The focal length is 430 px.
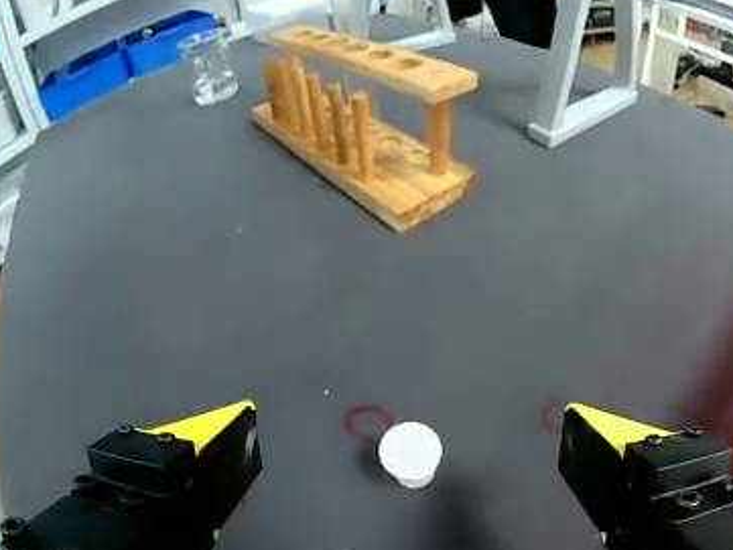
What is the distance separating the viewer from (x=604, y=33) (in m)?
2.92

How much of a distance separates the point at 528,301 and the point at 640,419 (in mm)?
85

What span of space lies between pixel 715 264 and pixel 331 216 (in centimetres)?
25.5

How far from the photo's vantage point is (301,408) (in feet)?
0.61

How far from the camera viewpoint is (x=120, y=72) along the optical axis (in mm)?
1455

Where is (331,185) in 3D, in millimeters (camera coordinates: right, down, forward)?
(-26, -65, 307)

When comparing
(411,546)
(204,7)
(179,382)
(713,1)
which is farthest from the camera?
(204,7)

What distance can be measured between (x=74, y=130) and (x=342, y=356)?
24.51 inches

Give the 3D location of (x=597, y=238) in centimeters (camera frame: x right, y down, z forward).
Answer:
(14.1, -2.2, 23.4)

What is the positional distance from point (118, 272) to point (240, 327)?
125 millimetres

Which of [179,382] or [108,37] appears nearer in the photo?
[179,382]

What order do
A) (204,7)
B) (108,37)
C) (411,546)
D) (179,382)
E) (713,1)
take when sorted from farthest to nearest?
(204,7) > (108,37) > (713,1) > (179,382) > (411,546)

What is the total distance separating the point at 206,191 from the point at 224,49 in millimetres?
230

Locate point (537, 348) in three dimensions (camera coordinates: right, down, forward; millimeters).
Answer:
(80, 35, 190)

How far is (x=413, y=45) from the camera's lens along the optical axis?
511 mm

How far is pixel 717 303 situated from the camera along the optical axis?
7.22 inches

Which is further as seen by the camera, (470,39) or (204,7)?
(204,7)

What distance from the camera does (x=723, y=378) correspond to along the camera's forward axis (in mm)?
153

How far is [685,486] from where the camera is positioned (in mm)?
57

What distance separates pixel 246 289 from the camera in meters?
0.25

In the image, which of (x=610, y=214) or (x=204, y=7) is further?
(x=204, y=7)

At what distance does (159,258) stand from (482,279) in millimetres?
215

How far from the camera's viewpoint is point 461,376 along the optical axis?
0.19m
